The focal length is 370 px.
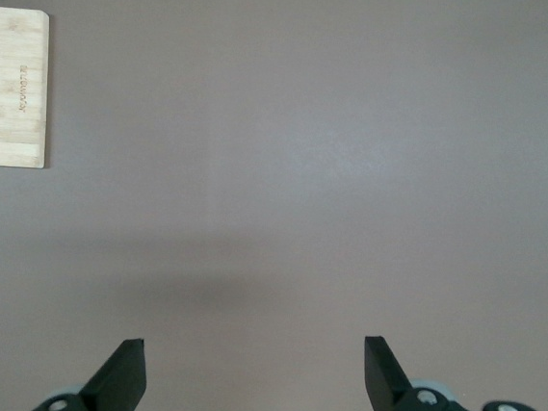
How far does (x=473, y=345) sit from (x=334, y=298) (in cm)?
24.4

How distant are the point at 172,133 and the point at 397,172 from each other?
1.185ft

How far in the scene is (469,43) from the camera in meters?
0.582

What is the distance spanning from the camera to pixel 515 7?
579 millimetres

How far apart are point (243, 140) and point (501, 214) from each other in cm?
43.3

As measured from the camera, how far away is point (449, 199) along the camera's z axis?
0.593m

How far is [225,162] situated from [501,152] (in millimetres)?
442

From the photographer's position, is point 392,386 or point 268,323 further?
point 268,323

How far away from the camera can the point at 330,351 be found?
23.82 inches

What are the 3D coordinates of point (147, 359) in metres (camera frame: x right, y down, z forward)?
(-0.205, 0.251, 0.606)

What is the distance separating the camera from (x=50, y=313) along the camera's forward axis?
1.977 ft

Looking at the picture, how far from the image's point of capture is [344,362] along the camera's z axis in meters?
0.606

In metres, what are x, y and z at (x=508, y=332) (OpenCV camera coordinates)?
(0.388, 0.210, 0.603)

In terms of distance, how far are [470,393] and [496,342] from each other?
96mm

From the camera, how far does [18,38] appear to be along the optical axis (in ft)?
1.867

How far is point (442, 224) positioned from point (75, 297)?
0.604m

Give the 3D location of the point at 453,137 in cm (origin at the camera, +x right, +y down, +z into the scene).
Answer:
(28.6, -10.9, 58.9)

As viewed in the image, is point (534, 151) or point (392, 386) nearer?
point (392, 386)

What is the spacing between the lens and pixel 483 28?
22.87 inches

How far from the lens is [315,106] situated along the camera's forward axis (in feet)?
1.927
